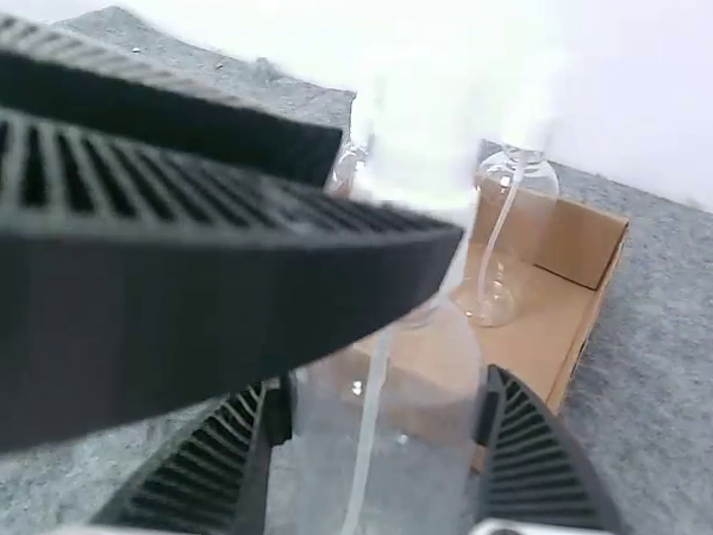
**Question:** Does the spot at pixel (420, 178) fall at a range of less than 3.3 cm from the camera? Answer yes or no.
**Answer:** no

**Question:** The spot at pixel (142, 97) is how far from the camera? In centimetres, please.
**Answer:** 8.8 cm from the camera.

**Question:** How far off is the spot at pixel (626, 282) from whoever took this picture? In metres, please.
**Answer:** Estimated at 0.310 m.

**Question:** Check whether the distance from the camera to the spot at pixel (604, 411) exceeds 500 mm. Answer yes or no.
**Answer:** no

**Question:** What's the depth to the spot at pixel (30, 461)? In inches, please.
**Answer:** Depth: 9.3 in.

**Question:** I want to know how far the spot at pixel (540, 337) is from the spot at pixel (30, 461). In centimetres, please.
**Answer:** Just about 25.7 cm.

